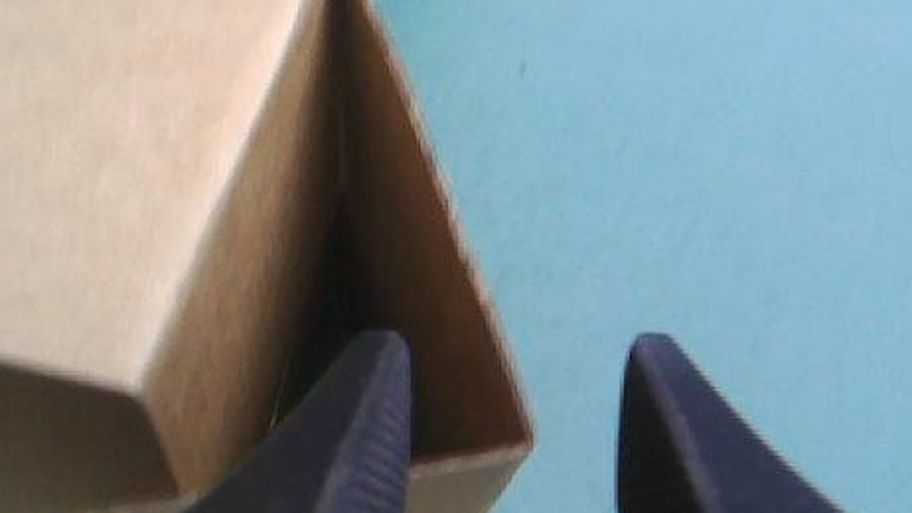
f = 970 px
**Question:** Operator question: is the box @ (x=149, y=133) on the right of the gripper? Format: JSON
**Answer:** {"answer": false}

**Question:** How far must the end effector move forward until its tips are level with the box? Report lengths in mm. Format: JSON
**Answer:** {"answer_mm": 43}

